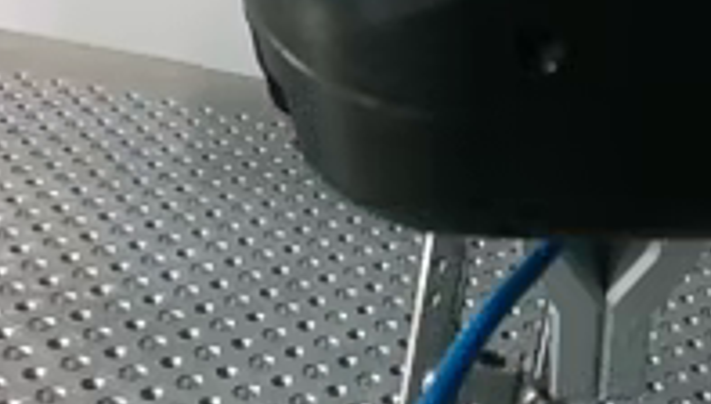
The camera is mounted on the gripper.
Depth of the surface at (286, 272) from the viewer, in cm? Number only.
47.4
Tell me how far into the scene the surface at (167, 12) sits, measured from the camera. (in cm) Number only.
116.4
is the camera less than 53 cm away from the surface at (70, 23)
no
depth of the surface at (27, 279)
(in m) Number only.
0.450
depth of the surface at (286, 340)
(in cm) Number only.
42.7
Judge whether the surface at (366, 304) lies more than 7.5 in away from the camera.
yes
